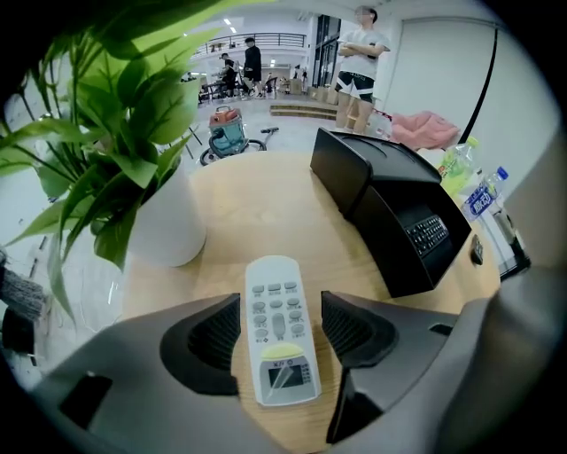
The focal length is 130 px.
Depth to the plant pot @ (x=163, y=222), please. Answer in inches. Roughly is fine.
3 in

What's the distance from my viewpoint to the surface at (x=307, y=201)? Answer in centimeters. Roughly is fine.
21 cm

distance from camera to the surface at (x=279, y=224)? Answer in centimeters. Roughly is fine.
18 cm

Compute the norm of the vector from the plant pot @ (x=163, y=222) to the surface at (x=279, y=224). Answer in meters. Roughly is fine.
0.13 m

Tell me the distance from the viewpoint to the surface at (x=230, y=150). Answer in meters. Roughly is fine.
1.13 m

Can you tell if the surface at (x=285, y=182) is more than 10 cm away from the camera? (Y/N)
Y

